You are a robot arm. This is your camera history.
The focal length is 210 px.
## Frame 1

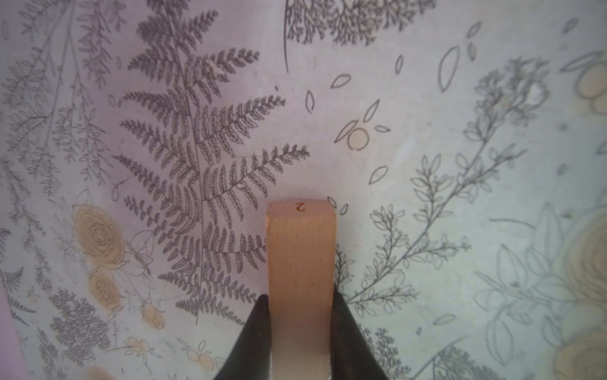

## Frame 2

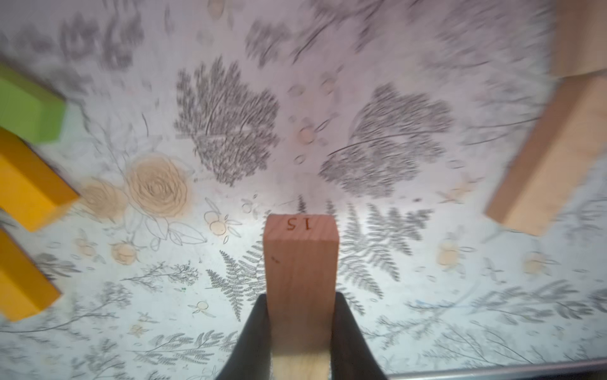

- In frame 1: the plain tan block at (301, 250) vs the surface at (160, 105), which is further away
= surface at (160, 105)
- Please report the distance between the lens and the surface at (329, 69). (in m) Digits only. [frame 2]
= 0.113
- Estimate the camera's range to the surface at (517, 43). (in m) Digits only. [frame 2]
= 0.106
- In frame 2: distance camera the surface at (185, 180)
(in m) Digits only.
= 0.134
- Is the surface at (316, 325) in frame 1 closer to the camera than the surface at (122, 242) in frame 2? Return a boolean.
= True
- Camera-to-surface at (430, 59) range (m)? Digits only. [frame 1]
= 0.065
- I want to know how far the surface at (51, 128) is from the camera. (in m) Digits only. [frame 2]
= 0.118
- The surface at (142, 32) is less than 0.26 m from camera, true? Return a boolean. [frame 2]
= True
